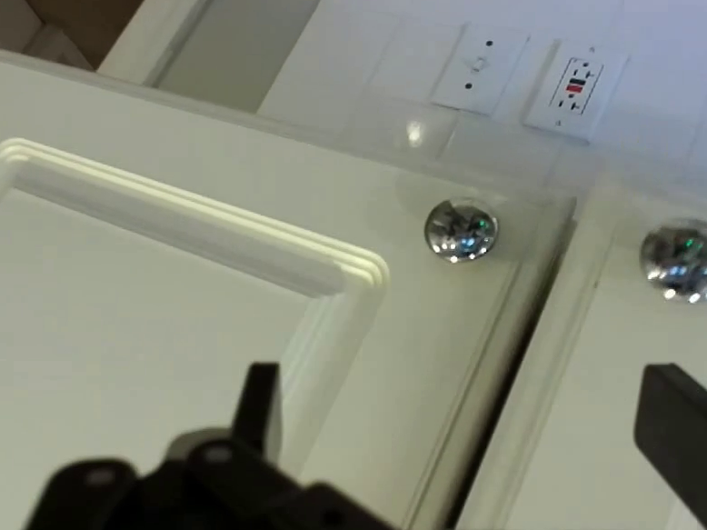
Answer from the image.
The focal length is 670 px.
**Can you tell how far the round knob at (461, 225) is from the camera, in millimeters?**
284 mm

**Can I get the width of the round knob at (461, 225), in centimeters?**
3.1 cm

